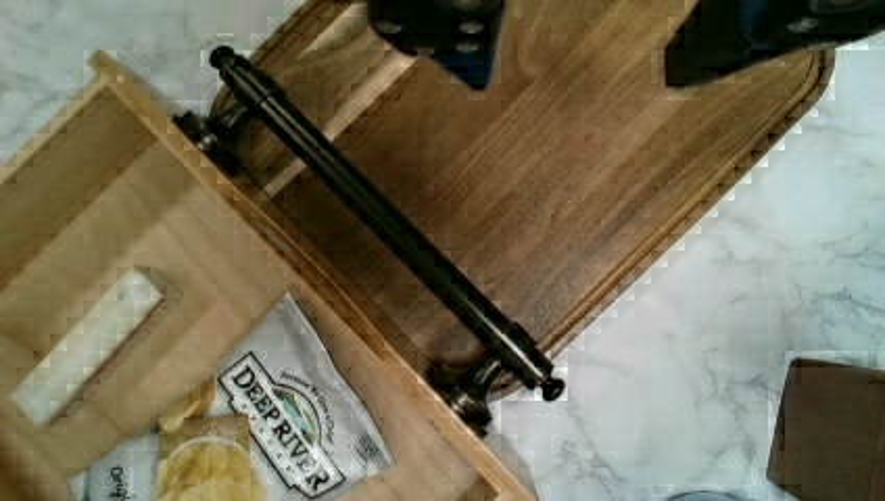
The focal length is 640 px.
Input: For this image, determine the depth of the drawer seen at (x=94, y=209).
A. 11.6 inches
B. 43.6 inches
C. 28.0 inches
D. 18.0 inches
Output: D
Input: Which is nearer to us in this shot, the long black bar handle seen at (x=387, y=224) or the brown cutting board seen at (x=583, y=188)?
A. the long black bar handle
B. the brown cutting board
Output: A
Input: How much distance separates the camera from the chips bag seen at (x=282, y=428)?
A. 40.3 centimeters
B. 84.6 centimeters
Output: A
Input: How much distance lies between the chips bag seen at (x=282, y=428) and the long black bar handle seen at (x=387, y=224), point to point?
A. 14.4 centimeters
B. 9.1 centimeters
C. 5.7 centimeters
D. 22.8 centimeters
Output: A
